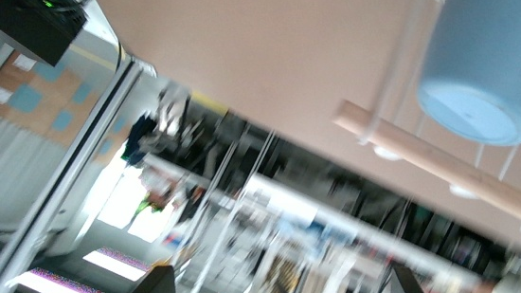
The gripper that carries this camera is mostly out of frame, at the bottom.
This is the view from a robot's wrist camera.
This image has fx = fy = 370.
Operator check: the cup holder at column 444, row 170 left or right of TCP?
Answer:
right
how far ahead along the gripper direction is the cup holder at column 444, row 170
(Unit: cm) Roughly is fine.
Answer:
4
